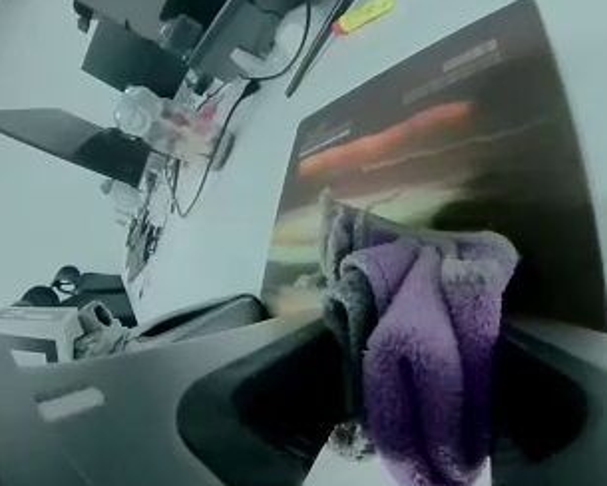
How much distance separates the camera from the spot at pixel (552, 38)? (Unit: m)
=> 0.086 meters
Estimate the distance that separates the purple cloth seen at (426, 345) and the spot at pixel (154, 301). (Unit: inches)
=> 29.2 inches
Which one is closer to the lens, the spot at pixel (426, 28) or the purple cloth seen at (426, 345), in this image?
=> The purple cloth seen at (426, 345)
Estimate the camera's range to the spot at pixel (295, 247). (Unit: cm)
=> 23.8 centimeters
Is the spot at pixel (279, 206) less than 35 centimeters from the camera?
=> Yes
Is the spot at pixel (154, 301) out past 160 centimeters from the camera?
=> No
